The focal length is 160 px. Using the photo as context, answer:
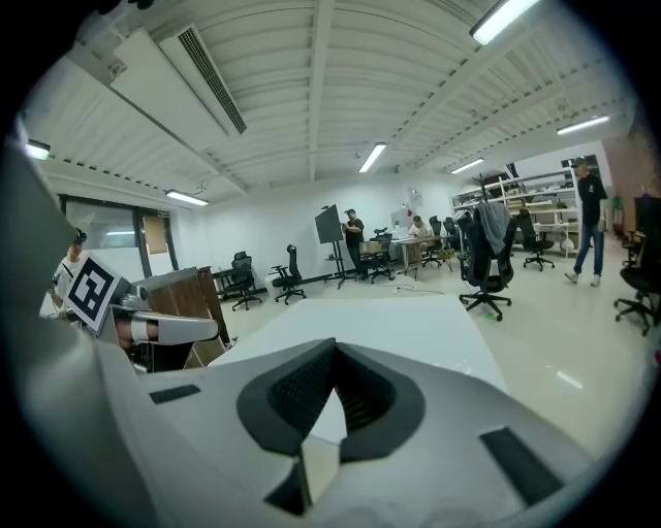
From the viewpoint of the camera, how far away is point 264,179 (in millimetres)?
3381

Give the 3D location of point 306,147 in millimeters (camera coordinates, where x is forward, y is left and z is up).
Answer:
(2460, 494, 2109)

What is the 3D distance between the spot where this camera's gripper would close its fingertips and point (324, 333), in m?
0.456

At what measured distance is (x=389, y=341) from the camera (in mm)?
406

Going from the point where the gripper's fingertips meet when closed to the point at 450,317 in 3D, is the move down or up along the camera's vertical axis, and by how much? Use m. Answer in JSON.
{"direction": "down", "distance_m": 0.126}

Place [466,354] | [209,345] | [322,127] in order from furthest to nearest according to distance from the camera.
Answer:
[322,127], [209,345], [466,354]

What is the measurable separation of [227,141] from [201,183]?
1453mm

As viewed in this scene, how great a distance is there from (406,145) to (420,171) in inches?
58.31

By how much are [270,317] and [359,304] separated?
7.085 feet

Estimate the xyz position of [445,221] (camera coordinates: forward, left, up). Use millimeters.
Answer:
(3727, -3154, 1156)

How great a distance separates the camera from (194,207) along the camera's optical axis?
11.245 feet

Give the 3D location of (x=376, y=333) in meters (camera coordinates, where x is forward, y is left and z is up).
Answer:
(0.459, -0.138, -0.227)

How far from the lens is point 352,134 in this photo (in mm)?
2245

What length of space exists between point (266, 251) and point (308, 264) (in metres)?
1.117

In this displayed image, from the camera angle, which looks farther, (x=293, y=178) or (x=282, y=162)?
(x=293, y=178)

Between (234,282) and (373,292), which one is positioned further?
(234,282)

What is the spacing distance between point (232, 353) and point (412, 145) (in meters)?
4.211

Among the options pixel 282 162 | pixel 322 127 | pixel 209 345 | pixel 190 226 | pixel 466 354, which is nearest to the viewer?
pixel 466 354

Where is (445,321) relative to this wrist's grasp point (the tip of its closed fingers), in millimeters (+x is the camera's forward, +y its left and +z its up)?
(307, -365, -135)

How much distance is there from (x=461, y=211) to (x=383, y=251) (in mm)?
2010

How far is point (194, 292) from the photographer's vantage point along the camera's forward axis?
1029 millimetres

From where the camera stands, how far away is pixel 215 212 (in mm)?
3528

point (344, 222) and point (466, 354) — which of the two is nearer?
point (466, 354)

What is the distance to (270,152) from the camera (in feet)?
7.686

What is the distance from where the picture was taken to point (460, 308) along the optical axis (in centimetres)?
44.3

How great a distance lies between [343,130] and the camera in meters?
2.105

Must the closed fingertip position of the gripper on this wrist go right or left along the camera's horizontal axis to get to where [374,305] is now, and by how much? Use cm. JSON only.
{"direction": "right", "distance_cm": 18.6}
